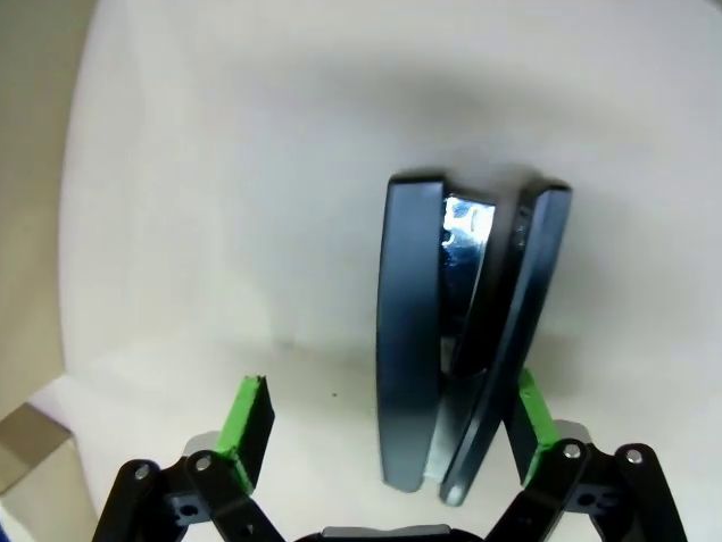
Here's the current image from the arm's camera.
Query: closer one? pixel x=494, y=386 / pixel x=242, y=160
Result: Going with pixel x=494, y=386.
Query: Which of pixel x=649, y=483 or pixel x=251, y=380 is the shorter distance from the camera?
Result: Pixel x=649, y=483.
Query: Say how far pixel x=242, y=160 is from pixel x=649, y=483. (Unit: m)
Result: About 0.166 m.
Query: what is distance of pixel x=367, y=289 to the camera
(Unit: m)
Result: About 0.154 m from the camera.
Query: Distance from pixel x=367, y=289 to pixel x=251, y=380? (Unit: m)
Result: ~0.054 m
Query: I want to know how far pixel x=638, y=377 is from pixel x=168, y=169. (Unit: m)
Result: The distance is about 0.217 m.
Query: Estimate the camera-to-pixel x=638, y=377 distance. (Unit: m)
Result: That's 0.145 m.
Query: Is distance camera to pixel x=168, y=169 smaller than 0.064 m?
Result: no
